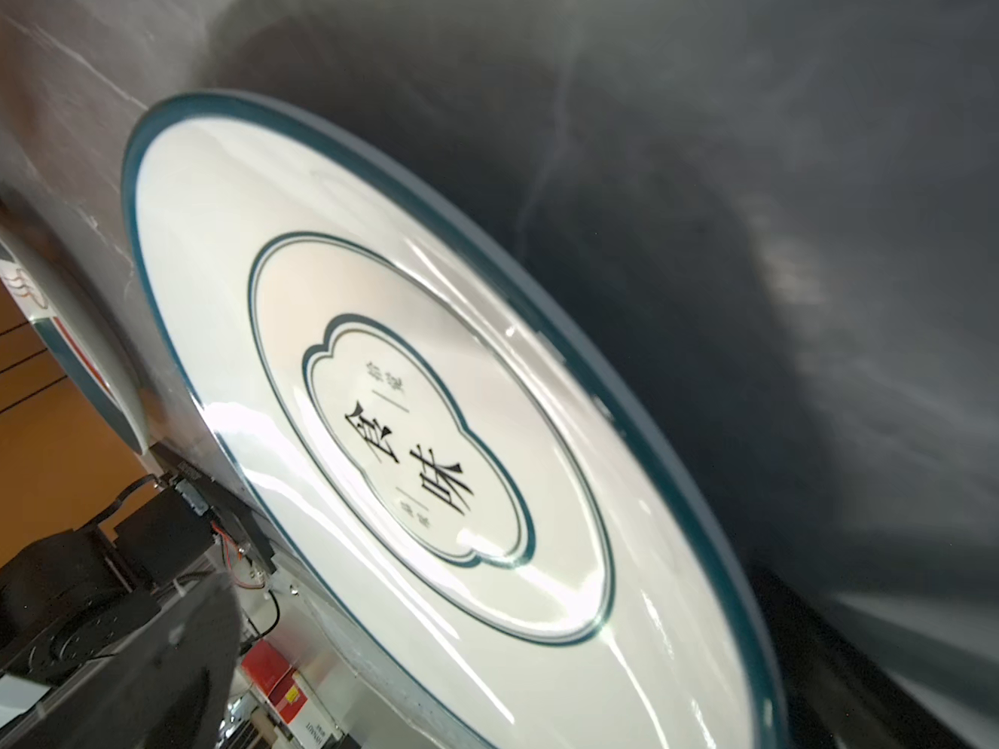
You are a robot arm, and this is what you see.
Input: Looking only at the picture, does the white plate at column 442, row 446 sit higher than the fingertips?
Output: Yes.
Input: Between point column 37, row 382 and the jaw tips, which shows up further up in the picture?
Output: Point column 37, row 382 is further up in the picture.
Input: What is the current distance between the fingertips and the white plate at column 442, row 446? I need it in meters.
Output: Distance is 0.039 meters.
